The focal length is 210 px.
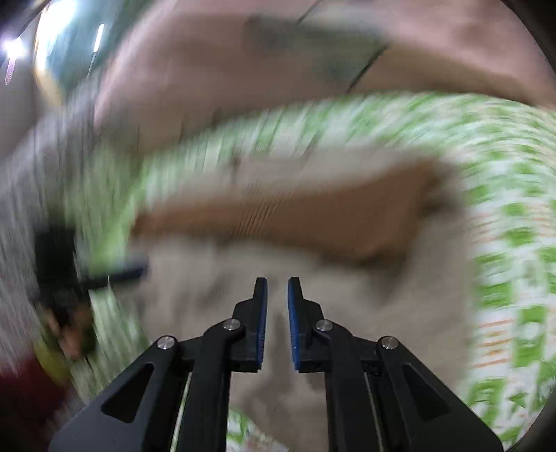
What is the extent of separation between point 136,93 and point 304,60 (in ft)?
1.278

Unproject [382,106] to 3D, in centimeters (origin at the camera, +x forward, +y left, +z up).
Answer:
(24.2, -15.2, 17.7)

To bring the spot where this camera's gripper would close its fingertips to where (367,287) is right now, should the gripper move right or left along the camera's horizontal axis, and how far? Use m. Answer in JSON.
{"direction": "right", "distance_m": 0.065}

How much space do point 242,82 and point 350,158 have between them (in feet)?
0.774

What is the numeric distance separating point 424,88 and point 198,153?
17.01 inches

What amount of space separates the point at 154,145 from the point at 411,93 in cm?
61.4

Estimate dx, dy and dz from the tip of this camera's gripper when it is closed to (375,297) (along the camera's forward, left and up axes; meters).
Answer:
(0.004, -0.069, -0.011)

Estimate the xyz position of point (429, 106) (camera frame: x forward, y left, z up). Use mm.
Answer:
(200, -211, 169)

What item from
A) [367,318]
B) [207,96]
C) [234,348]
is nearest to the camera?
[234,348]

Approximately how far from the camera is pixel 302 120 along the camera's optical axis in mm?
302

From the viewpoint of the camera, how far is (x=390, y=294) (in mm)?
130

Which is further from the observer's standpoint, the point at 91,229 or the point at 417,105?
the point at 91,229

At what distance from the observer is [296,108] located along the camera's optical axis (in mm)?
320

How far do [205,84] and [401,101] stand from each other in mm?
332

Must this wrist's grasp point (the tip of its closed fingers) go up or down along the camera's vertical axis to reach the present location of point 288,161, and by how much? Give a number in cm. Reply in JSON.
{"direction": "up", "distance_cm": 12.6}

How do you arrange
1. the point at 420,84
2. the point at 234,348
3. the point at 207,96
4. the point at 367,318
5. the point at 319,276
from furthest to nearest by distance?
the point at 207,96 → the point at 420,84 → the point at 319,276 → the point at 367,318 → the point at 234,348

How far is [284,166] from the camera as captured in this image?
0.269m

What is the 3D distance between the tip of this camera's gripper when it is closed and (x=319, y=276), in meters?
0.048

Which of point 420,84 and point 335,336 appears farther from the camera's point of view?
point 420,84

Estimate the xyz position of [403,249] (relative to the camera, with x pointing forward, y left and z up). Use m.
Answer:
(0.145, -0.100, -0.015)

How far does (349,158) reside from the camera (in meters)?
0.224

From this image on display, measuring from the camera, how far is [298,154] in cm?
27.3

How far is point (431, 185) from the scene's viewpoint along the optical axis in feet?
0.463

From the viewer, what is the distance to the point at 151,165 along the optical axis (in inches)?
21.26

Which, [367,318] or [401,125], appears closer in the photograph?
[367,318]

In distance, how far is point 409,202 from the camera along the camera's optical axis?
148 millimetres

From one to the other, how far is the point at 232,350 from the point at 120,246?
18.92 inches
